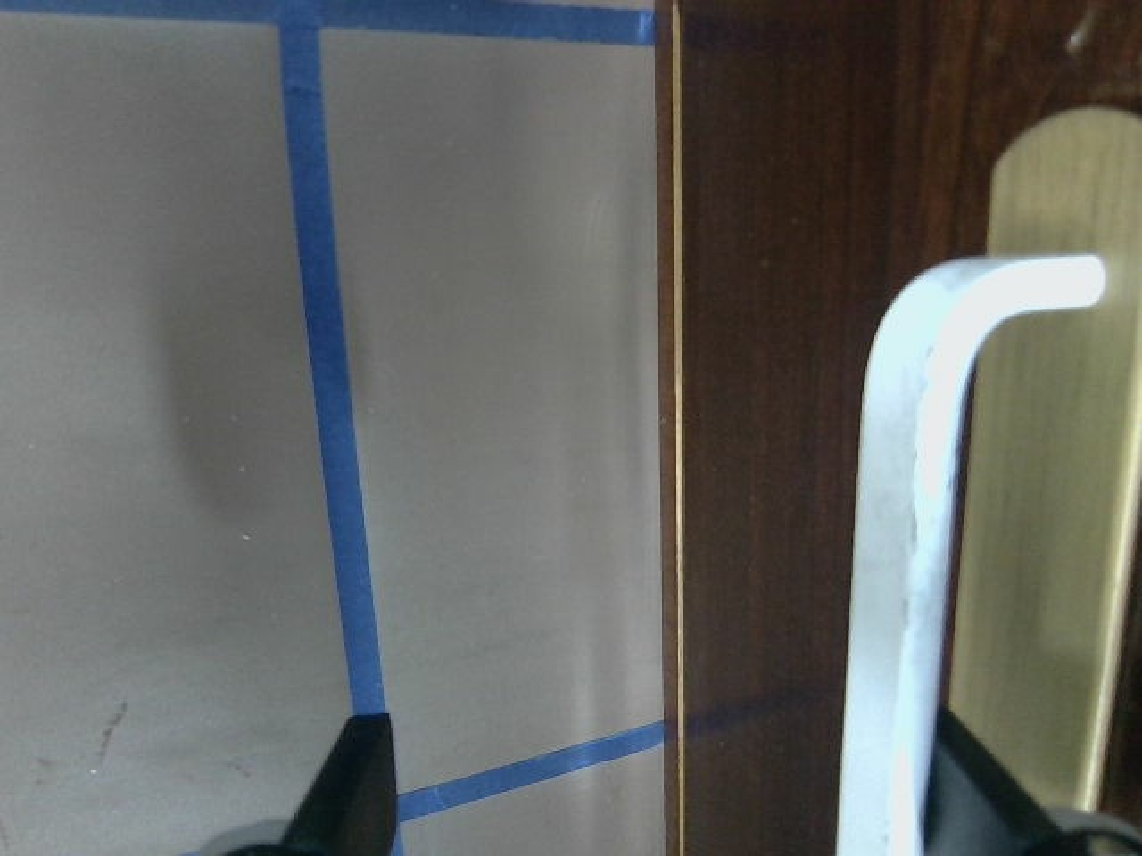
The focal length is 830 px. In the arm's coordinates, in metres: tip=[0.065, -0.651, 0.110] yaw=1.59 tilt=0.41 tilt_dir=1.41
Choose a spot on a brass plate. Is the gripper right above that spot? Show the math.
Brass plate: pixel (1051, 446)
Going straight down, the gripper lands at: (477, 553)
Offset right in the picture: about 0.048 m
Offset up in the picture: about 0.058 m
Picture right, in the arm's axes = (cos(yaw), sin(yaw)) = (cos(1.59), sin(1.59)) = (-0.019, 1.000)
Picture up, in the arm's axes = (-sin(yaw), cos(yaw)) = (-1.000, -0.019)
Move = offset right * picture right + offset up * picture up = 0.048 * (-0.019, 1.000) + 0.058 * (-1.000, -0.019) = (-0.059, 0.047) m
New position = tip + move = (0.065, -0.651) + (-0.059, 0.047) = (0.006, -0.604) m
Distance to move = sqrt((-0.059)^2 + 0.047^2) = 0.075 m
Lined up (within 0.02 m)? 0.075 >= 0.02, so no
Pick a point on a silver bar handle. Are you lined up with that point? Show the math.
Silver bar handle: pixel (910, 534)
Going straight down, the gripper lands at: (477, 553)
Offset right in the picture: about 0.022 m
Offset up in the picture: about 0.048 m
Picture right, in the arm's axes = (cos(yaw), sin(yaw)) = (cos(1.59), sin(1.59)) = (-0.019, 1.000)
Picture up, in the arm's axes = (-sin(yaw), cos(yaw)) = (-1.000, -0.019)
Move = offset right * picture right + offset up * picture up = 0.022 * (-0.019, 1.000) + 0.048 * (-1.000, -0.019) = (-0.048, 0.021) m
New position = tip + move = (0.065, -0.651) + (-0.048, 0.021) = (0.017, -0.630) m
Distance to move = sqrt((-0.048)^2 + 0.021^2) = 0.052 m
Lined up (within 0.02 m)? 0.052 >= 0.02, so no
